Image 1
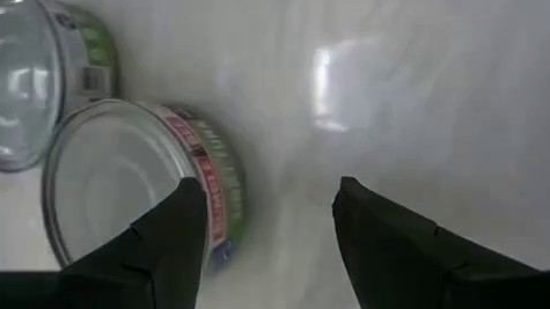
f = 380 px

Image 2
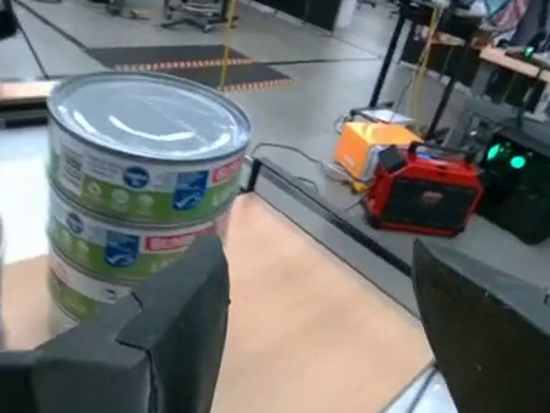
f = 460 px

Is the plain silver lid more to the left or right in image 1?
left
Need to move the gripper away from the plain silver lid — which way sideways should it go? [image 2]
right
